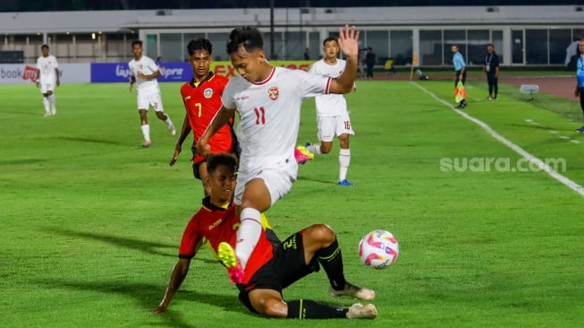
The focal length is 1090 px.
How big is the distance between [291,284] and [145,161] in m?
13.4

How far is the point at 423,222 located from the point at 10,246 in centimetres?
479

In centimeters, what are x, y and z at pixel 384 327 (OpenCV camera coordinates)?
(65, 116, 773)

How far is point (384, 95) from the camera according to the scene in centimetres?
4838

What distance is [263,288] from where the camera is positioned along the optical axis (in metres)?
7.87

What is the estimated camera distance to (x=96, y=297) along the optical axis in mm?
9047

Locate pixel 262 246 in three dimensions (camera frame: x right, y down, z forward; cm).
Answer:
(-22, 60, 796)

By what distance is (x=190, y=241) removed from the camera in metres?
8.34

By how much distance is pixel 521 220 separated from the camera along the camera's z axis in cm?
1309

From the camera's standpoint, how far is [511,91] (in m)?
49.1

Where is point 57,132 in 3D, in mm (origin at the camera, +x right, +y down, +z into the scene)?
(-6514, -883, 30281)

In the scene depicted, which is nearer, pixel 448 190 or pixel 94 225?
pixel 94 225

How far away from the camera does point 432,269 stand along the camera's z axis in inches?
392

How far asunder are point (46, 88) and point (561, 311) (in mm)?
32195

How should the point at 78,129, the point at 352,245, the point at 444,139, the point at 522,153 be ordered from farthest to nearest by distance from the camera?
1. the point at 78,129
2. the point at 444,139
3. the point at 522,153
4. the point at 352,245

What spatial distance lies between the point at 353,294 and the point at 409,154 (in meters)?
14.1

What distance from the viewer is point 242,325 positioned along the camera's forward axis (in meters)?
7.87

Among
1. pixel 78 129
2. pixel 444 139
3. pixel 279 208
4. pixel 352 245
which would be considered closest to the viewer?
pixel 352 245

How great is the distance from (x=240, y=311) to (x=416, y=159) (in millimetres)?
13292

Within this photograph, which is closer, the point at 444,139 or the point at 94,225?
the point at 94,225

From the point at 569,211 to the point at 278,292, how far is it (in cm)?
683

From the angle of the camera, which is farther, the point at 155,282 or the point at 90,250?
the point at 90,250

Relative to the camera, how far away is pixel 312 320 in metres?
7.95
